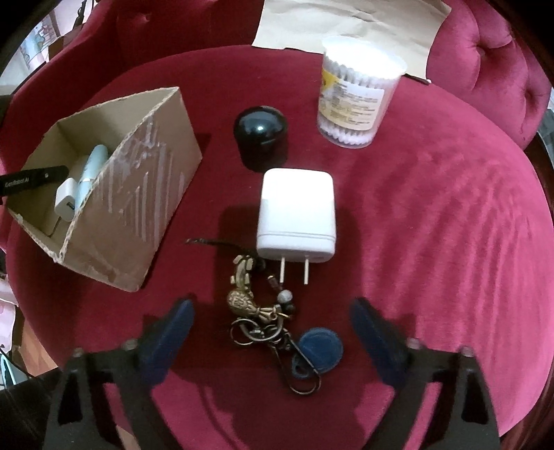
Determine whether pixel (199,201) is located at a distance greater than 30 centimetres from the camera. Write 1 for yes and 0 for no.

0

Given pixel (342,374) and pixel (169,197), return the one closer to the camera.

pixel (342,374)

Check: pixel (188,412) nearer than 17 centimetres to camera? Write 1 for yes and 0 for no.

1

